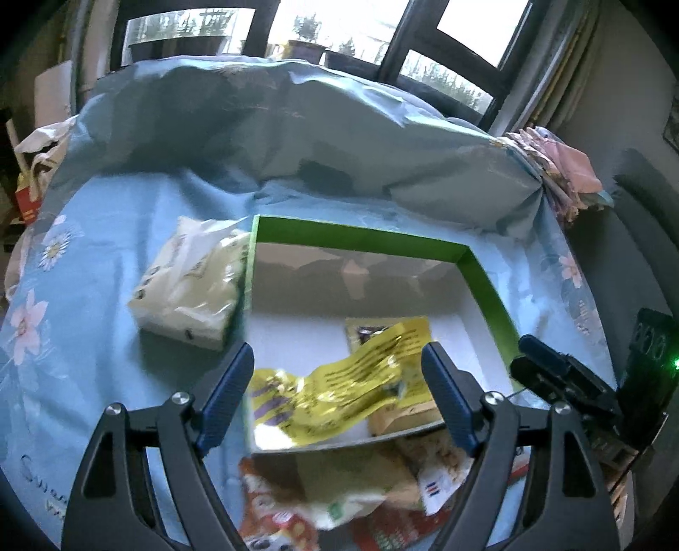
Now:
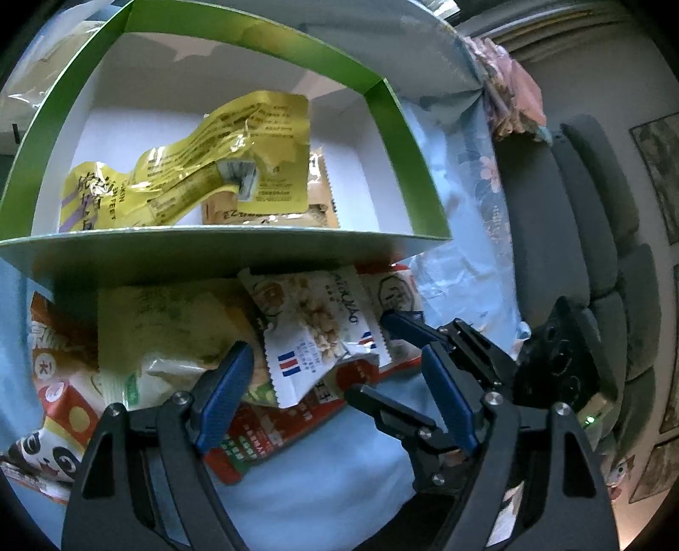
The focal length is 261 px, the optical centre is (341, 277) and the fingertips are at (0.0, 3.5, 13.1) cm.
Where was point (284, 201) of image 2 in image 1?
[421, 393]
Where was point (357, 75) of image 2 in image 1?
[449, 250]
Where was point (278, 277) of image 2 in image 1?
[422, 439]
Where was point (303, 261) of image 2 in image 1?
[436, 426]
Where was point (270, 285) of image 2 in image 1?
[417, 446]
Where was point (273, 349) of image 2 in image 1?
[423, 481]
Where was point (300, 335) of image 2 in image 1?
[439, 471]
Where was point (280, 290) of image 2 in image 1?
[424, 448]
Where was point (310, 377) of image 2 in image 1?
[445, 495]
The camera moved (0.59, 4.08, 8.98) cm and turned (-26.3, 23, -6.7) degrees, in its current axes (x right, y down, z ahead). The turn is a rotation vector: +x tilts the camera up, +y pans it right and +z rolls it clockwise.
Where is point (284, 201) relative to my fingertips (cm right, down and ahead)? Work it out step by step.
Same point in image 1: (421, 393)
Lens distortion: too large to triangulate
Estimated depth ≈ 13.5 cm
Right of the camera ≈ -3.1 cm
Down from the camera ≈ -4.2 cm
Offset = (right, down, depth) - fingertips = (-3.1, -4.2, 13.5) - (0.0, 3.5, 13.1) = (-3.1, -7.7, 0.4) cm
Would the fingertips close on that exact spot? no
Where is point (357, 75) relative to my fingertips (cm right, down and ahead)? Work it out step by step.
Same point in image 1: (449, 250)
Lens distortion: too large to triangulate
Estimated depth ≈ 21.3 cm
Right of the camera ≈ 1.7 cm
Down from the camera ≈ -21.4 cm
Offset = (right, down, depth) - fingertips = (1.7, -21.4, 21.3) - (0.0, 3.5, 13.1) = (1.7, -24.9, 8.2) cm
Would the fingertips close on that exact spot? no
